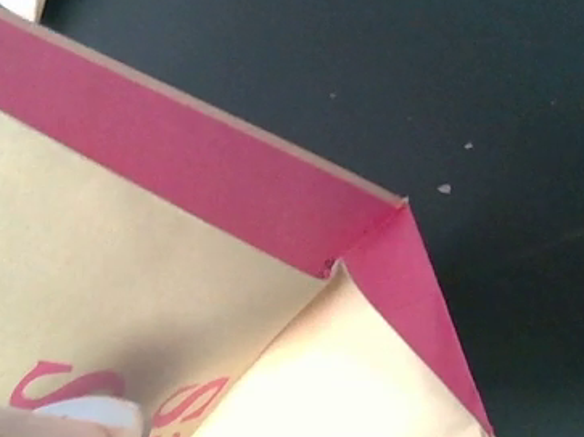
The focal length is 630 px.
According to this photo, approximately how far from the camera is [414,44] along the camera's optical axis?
10.35 inches

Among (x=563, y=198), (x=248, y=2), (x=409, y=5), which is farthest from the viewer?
(x=248, y=2)

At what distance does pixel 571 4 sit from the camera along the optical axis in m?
0.217

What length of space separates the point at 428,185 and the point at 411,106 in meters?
0.036

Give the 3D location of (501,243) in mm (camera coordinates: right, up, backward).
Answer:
(71, -9, -213)

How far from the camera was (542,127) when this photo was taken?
8.38 inches

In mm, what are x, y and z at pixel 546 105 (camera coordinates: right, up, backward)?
(86, 38, -215)

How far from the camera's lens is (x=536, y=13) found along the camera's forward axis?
0.226 meters

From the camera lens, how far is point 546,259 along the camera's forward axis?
200mm

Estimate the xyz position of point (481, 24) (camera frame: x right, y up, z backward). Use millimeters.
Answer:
(72, 73, -242)

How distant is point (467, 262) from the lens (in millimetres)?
220

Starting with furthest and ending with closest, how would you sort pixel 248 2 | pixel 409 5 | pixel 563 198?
pixel 248 2 → pixel 409 5 → pixel 563 198

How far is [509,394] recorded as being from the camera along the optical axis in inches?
7.75

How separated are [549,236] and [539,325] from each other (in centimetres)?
2.9

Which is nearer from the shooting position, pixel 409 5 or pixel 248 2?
pixel 409 5

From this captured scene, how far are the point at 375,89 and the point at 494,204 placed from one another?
0.265 ft

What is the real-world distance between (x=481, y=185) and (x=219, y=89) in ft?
0.588

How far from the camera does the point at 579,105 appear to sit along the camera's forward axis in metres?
0.206

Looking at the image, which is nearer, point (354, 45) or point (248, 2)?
point (354, 45)

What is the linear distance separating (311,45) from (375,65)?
4.6cm

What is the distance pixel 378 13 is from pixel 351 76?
0.029m

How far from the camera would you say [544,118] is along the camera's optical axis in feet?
0.702
